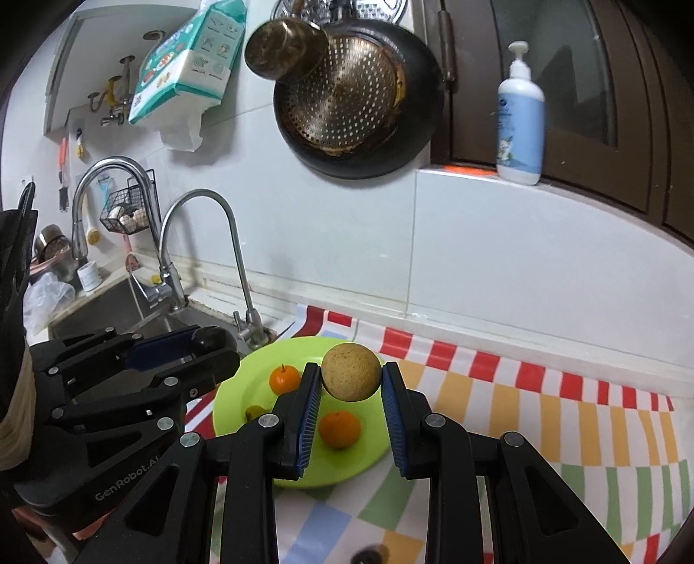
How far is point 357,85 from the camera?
0.723 feet

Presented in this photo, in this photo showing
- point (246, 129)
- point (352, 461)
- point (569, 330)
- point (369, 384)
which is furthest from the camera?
point (246, 129)

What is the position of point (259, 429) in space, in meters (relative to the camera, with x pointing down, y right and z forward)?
(0.041, -0.029, 0.073)

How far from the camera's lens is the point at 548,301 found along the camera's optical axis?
11.06 inches

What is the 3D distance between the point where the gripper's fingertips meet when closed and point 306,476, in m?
0.155

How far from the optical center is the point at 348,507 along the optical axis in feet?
0.622

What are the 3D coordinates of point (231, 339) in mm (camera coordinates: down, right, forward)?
(25, -74, 152)

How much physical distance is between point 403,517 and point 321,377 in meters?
0.181

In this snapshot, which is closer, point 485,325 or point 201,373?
point 201,373

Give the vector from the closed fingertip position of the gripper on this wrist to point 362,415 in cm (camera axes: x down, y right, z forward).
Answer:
(9.3, 1.1, 14.7)

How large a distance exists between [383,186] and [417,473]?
1.032 ft

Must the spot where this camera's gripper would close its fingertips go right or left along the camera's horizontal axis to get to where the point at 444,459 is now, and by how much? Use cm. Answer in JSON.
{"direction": "right", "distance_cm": 2.5}

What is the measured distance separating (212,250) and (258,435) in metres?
0.556

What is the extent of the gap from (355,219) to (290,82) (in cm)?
20.9

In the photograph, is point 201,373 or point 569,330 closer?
point 201,373

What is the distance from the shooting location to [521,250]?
0.273 metres

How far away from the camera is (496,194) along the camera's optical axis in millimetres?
258

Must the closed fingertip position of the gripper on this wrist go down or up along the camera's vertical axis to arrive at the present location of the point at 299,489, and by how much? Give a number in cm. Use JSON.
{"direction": "down", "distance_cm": 14.5}

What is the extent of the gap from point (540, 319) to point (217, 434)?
420mm

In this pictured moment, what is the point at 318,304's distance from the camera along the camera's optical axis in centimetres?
43.6

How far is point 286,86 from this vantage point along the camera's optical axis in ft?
0.821

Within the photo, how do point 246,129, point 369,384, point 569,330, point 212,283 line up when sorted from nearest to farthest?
point 369,384 < point 569,330 < point 246,129 < point 212,283

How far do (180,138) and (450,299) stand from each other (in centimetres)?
53.6

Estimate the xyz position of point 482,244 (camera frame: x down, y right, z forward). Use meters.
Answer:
(-0.065, 0.160, 0.294)

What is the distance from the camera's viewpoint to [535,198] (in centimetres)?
23.7

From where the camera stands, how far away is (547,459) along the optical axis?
19.8cm

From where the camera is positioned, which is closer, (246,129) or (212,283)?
(246,129)
